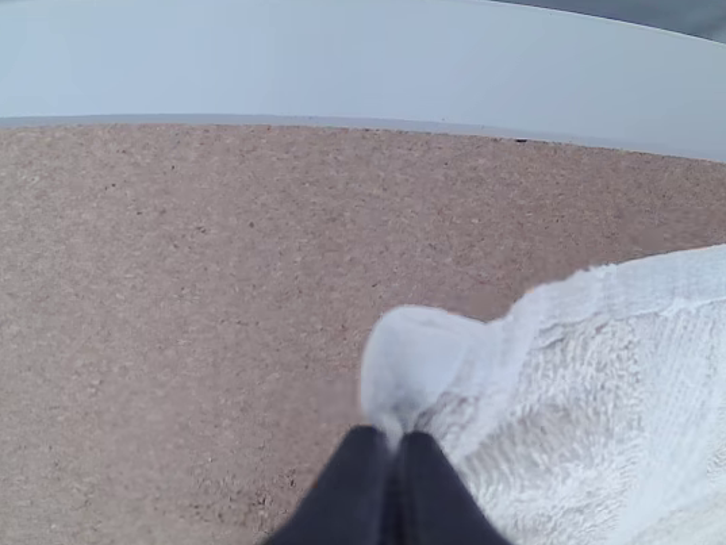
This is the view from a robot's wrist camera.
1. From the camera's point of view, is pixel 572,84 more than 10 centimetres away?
Yes.
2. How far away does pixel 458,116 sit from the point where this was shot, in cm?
It's about 23.4 centimetres away.
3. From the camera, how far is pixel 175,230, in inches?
Maybe 8.5 inches.
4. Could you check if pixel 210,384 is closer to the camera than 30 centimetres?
Yes.
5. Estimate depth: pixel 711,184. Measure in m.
Roughly 0.253 metres from the viewpoint.
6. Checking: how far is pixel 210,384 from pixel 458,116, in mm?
Best guess: 114 millimetres.
